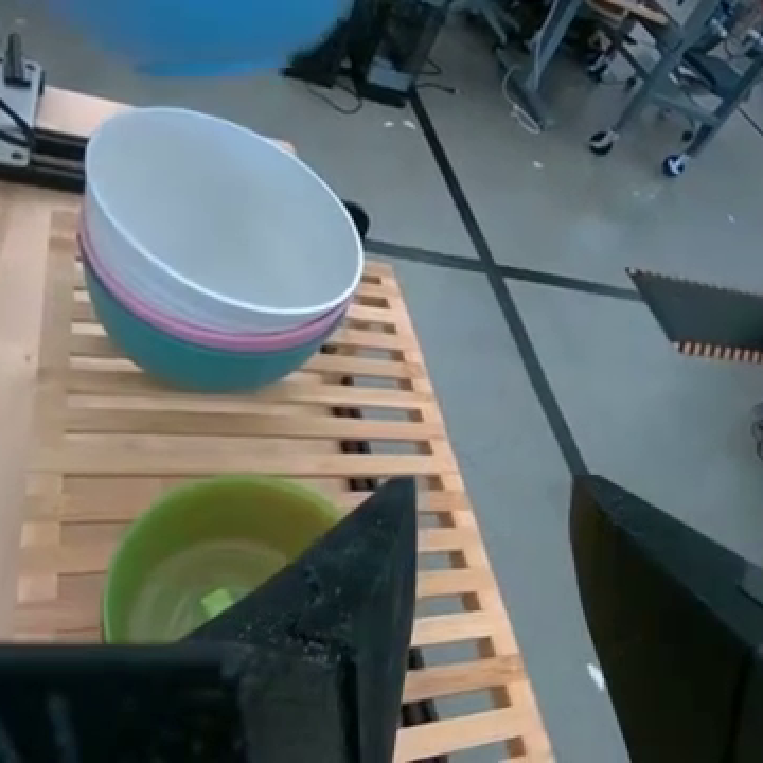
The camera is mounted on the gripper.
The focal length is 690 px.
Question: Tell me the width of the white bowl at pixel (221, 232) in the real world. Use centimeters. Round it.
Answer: 14

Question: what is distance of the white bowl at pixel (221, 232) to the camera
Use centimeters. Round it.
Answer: 42

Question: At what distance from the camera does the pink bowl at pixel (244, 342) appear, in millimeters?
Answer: 338

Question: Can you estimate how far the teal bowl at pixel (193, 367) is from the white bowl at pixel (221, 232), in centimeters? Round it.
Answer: 11

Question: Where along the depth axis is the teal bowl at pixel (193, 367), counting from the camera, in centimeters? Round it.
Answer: 35

